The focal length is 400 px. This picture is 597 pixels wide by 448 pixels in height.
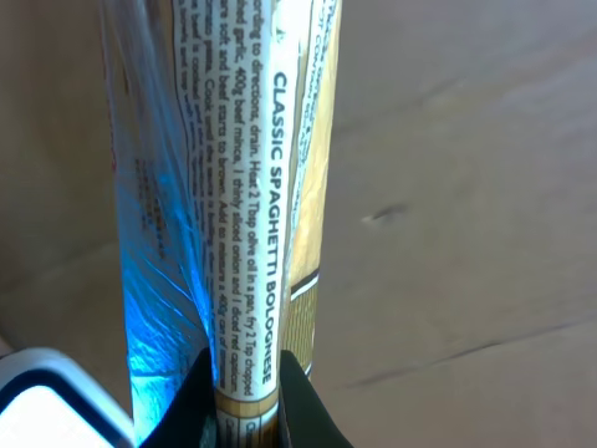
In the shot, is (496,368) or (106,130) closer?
(106,130)

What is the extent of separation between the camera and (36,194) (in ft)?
0.655

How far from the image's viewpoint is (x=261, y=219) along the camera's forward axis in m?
0.054

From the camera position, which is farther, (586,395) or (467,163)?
(586,395)

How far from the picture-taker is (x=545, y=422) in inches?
10.43

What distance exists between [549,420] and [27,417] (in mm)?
286

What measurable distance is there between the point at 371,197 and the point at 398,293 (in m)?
0.059

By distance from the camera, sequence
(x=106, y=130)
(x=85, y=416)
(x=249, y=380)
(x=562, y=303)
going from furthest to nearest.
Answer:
(x=562, y=303) > (x=106, y=130) > (x=85, y=416) > (x=249, y=380)

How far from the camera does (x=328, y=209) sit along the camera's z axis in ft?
0.665

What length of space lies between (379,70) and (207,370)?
14.5cm

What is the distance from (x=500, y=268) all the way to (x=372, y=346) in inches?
3.19

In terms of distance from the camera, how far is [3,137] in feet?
0.613

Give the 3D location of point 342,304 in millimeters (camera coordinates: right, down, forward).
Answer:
(24, 44, 228)

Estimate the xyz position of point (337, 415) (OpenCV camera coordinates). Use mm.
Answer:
(25, 125, 267)

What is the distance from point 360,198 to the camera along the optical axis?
200 millimetres

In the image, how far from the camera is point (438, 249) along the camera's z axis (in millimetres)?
212

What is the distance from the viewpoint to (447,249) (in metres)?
0.212

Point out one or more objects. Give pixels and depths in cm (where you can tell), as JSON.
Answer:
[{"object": "blue-glowing scanner", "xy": [23, 398], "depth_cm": 13.4}, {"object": "printed spaghetti packet", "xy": [234, 187]}]
